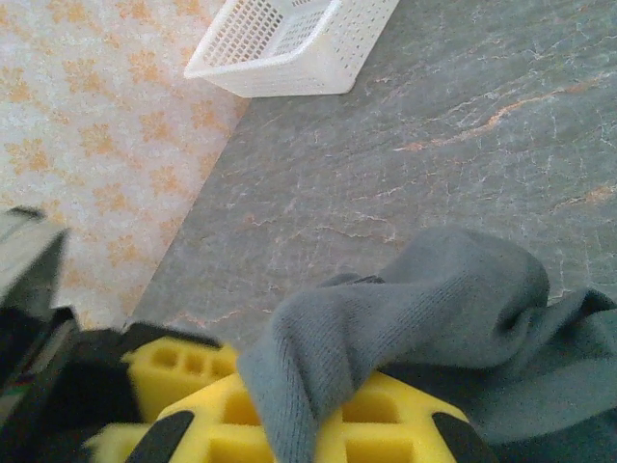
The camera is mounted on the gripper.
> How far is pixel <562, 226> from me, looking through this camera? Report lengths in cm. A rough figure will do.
26 cm.
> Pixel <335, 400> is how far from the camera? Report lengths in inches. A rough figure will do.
3 in.
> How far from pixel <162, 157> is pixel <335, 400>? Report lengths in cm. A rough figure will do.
67 cm.
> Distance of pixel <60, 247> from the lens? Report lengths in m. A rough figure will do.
0.12 m.
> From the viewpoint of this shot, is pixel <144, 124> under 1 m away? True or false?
True.
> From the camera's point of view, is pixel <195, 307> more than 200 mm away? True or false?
True.
